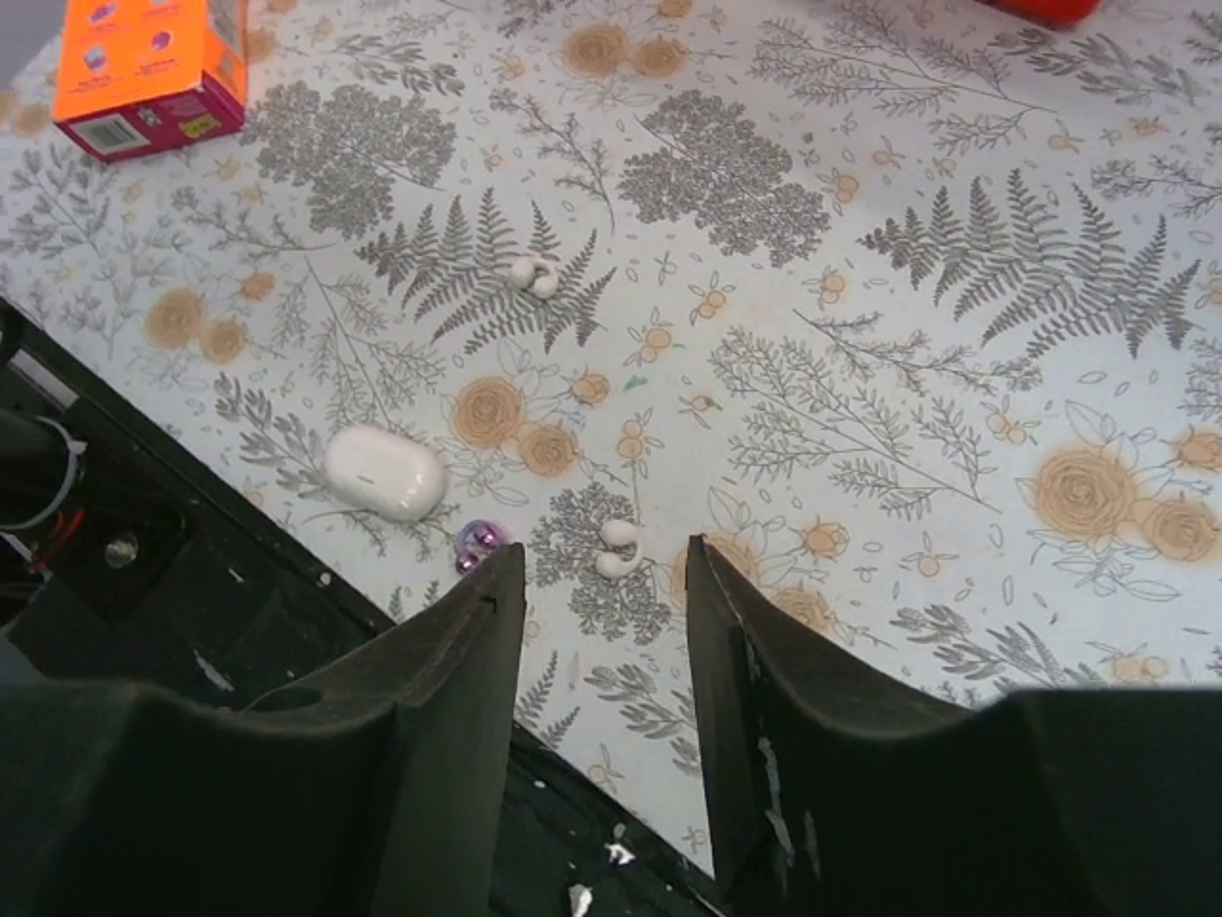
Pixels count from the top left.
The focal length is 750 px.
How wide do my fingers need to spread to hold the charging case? Maybe 3.9 centimetres.
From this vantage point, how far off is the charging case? 37.4 centimetres.
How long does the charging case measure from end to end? Looks like 6.3 centimetres.
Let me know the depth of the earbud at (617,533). Somewhere near 35.7 centimetres.
